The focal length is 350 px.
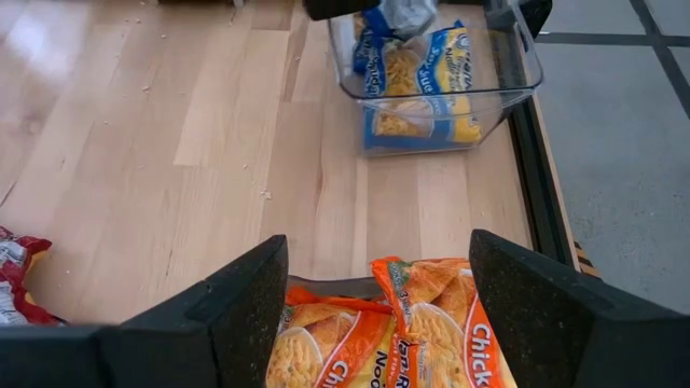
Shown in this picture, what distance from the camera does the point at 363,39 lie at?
33.3 cm

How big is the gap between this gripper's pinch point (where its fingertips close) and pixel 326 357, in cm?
13.1

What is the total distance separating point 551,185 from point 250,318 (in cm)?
32.2

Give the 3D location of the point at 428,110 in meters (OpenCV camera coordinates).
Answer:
(0.074, -0.070, 0.301)

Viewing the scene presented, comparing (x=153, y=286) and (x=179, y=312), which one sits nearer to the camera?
(x=179, y=312)

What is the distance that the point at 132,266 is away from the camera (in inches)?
11.65

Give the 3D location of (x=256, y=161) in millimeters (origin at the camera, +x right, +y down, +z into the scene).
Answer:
(-85, -30, 342)

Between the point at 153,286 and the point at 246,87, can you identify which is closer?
the point at 153,286

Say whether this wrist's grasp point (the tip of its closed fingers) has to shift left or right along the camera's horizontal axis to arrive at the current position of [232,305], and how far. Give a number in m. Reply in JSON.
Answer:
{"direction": "left", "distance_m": 0.032}

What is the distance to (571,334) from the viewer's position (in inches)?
2.52

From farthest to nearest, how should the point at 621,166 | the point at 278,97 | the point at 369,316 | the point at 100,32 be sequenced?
1. the point at 621,166
2. the point at 100,32
3. the point at 278,97
4. the point at 369,316

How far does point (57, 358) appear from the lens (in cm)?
3.5

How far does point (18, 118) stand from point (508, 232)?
50.1 cm

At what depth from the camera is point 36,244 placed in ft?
0.92

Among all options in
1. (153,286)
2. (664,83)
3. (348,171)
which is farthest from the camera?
(664,83)

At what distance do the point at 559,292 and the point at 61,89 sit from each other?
1.585 feet

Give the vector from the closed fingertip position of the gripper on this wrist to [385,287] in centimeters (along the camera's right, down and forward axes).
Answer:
(1.5, 3.9, 9.9)

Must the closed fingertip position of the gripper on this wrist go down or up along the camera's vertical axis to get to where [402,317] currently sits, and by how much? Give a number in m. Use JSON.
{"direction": "down", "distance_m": 0.055}

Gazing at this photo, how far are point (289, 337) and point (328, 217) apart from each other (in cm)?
12.5

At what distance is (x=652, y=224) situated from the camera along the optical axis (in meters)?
1.19

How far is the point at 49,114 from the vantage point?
36.2 cm

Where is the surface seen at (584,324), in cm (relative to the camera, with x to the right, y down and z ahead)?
(4.3, 2.4, 6.1)

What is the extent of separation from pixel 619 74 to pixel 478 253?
186.4 centimetres

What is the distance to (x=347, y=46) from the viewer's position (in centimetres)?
33.4

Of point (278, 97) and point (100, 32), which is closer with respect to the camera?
point (278, 97)

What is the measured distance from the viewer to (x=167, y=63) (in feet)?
1.30

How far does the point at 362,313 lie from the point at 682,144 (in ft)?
5.62
